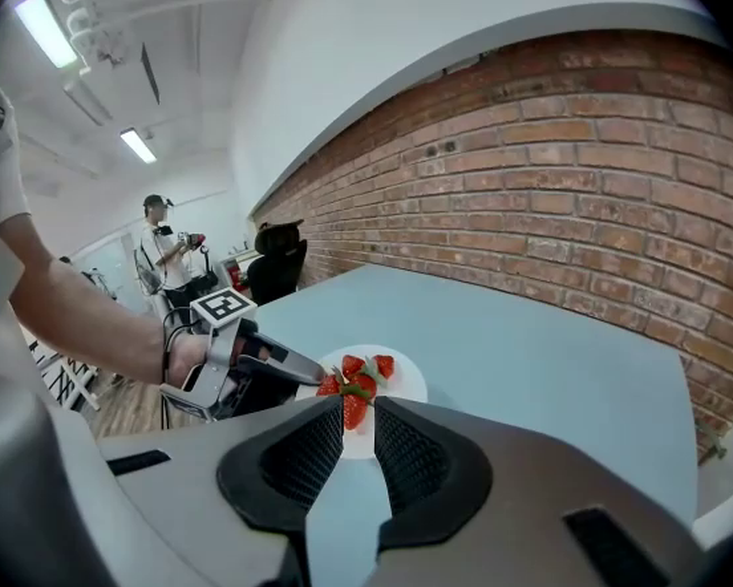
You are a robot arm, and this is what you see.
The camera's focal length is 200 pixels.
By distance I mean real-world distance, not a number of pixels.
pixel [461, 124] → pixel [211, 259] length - 4.486 metres.
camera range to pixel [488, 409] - 0.251 metres.
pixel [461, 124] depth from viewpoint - 0.448 metres.
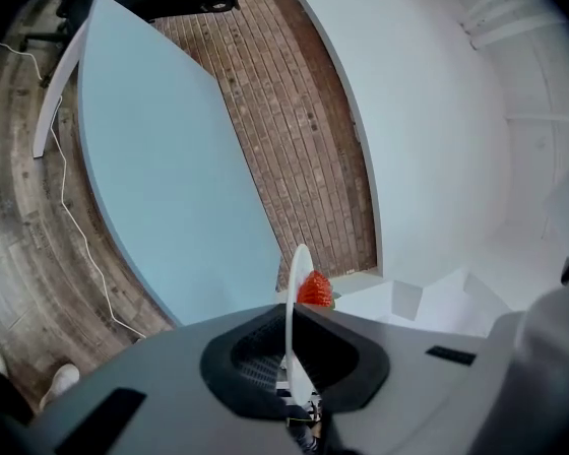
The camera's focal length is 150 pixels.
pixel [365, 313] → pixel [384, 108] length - 1.377 metres.
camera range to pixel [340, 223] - 0.978 metres.
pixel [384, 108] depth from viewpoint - 0.592 metres.
